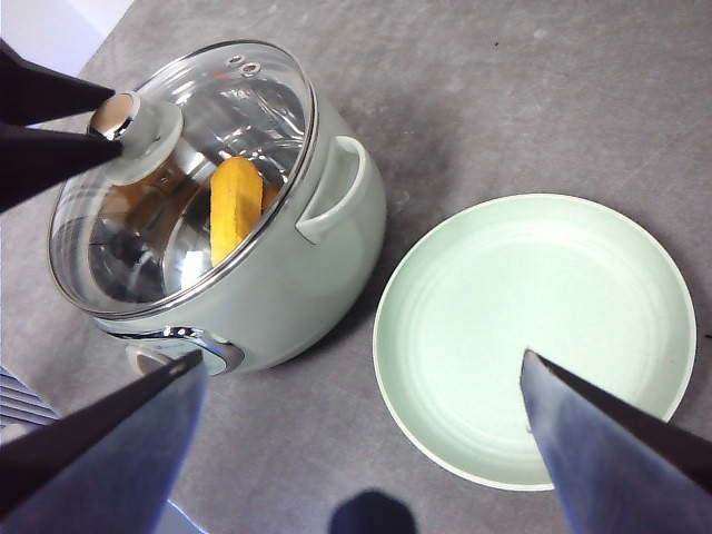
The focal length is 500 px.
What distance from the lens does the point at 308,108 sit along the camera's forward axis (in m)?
0.347

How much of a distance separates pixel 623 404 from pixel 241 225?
1.138ft

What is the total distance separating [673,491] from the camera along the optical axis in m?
0.075

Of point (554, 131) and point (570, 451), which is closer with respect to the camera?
point (570, 451)

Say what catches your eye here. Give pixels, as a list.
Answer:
- steamer [239, 238]

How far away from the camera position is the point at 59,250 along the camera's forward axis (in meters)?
0.386

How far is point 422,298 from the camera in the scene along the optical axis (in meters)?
0.389

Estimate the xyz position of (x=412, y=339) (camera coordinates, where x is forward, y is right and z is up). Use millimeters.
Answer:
(378, 36, -56)

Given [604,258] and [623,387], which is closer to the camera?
[623,387]

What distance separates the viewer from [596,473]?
0.094 meters

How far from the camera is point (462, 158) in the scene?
1.468 ft

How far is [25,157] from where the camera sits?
265 mm

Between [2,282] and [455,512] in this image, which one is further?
[2,282]

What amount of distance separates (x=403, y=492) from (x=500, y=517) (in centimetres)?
6.4

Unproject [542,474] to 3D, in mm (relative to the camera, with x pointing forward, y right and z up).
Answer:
(289, 102, -120)

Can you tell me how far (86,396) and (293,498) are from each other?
27.8 cm

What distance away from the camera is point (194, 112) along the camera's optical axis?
448 millimetres

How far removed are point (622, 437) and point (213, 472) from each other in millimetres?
387
